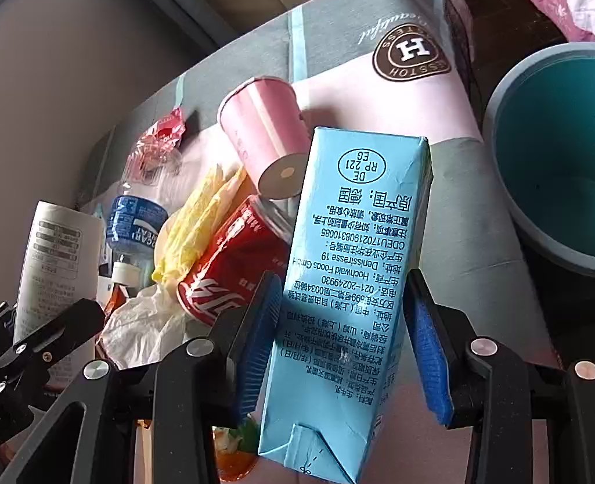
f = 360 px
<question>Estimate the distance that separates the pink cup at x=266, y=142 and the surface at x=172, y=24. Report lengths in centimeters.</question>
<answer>106.4 cm</answer>
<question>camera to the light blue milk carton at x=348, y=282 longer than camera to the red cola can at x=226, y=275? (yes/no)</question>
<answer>no</answer>
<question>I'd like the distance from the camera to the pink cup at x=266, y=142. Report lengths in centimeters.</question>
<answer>25.3 cm</answer>
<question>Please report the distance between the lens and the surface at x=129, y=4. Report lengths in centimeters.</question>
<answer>85.4 cm</answer>
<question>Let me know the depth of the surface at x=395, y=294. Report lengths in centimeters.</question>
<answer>10.0 cm</answer>
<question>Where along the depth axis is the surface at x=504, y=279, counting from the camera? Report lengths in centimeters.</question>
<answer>18.6 cm</answer>
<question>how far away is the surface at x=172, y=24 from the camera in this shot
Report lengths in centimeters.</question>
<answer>99.3 cm</answer>
